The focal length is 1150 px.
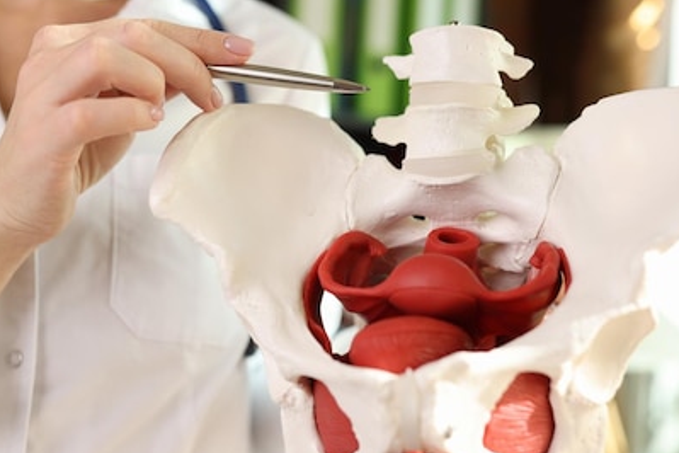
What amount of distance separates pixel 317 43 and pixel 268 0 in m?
0.82

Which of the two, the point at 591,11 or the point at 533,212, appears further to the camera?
the point at 591,11

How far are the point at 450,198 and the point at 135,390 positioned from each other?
372 millimetres

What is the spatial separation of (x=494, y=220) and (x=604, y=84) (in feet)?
5.49

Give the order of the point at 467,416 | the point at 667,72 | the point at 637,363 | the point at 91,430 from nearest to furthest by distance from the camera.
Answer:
the point at 467,416
the point at 91,430
the point at 637,363
the point at 667,72

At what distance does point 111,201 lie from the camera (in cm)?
95

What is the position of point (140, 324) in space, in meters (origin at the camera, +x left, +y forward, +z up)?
(0.16, 0.94, -0.08)

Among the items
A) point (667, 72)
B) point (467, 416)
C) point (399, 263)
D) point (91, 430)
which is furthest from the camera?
point (667, 72)

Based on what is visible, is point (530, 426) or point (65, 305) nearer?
point (530, 426)

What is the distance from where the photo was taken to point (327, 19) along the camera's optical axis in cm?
187

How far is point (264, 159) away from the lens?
72 cm

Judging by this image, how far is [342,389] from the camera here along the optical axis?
1.89 ft

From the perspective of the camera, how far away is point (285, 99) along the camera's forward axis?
1028mm

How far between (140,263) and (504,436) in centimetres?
45

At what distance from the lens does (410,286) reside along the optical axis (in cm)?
60

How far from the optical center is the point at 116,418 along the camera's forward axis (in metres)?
0.91

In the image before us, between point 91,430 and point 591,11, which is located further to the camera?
point 591,11

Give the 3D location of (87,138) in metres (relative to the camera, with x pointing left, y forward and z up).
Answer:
(0.16, 0.71, 0.05)

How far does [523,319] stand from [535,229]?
61mm

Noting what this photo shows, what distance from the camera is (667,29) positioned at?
2.12m

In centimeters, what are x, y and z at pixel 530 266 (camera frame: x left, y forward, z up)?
(-11, 65, -2)

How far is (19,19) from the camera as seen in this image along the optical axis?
1010 millimetres

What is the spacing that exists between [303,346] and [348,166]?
0.15 meters
